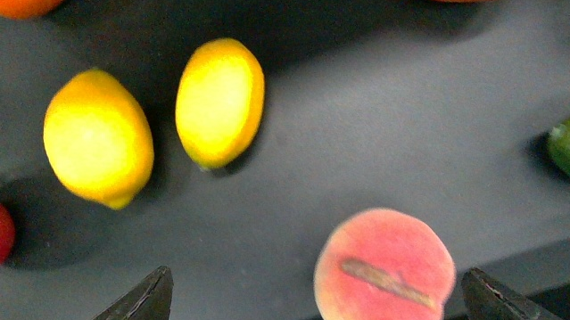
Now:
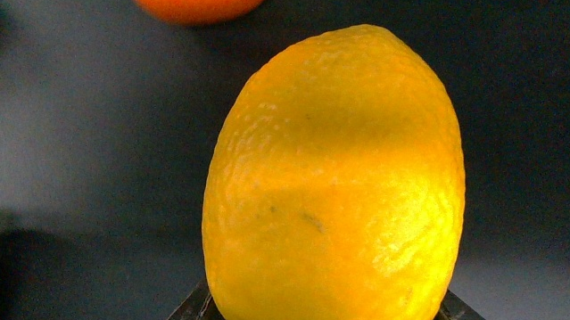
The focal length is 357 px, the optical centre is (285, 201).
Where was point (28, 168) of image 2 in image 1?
out of view
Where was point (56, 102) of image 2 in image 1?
out of view
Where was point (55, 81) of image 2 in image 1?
out of view
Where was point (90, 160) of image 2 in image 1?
out of view
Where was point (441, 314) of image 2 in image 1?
on the gripper
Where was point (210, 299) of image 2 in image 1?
on the gripper
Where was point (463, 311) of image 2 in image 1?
on the gripper
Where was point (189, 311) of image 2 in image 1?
on the gripper
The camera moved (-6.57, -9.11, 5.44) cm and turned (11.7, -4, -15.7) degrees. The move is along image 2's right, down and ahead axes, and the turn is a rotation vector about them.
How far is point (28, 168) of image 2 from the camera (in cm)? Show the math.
Match in image 1: out of view, so can't triangulate
Depth by eye ≈ 22.0 cm
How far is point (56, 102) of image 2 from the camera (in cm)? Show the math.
Match in image 1: out of view, so can't triangulate
Depth by eye ≈ 22.5 cm
